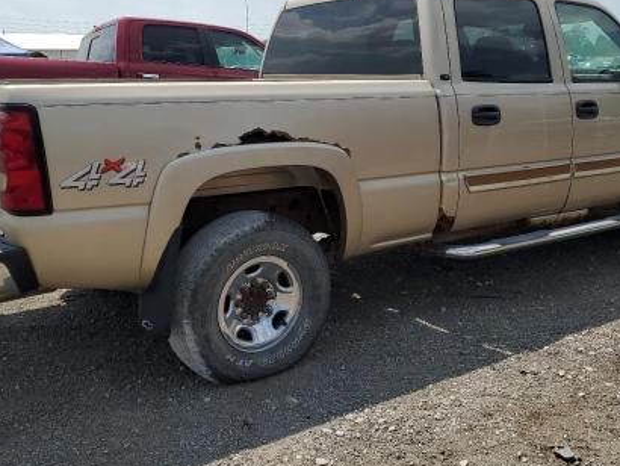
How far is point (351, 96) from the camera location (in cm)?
362

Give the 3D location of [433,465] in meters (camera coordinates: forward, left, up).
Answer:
(2.89, -0.48, -0.90)

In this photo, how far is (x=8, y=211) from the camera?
2.94 m

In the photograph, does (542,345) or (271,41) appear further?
(271,41)

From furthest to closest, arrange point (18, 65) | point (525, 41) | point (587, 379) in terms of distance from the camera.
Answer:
point (18, 65) → point (525, 41) → point (587, 379)

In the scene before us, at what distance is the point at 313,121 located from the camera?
11.5 ft

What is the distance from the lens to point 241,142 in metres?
3.32

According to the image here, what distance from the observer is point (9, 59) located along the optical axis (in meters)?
7.60

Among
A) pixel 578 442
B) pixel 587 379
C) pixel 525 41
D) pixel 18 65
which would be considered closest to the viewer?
pixel 578 442

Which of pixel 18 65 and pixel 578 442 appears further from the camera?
pixel 18 65

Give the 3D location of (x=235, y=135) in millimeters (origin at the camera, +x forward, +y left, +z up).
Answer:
(3282, 332, 435)

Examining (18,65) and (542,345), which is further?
(18,65)

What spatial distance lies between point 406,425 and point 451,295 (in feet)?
5.66

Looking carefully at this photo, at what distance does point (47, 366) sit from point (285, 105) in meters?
1.80

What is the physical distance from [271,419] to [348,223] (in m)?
1.04

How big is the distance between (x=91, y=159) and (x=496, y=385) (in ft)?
6.90

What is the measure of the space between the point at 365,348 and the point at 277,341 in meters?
0.58

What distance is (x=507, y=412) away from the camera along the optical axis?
3.27 metres

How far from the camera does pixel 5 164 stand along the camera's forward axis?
287 centimetres

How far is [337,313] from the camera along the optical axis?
4.49m

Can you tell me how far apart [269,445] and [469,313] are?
1.82 metres

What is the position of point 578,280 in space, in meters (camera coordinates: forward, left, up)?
(5.04, -1.85, -0.33)

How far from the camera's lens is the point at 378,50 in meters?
4.28
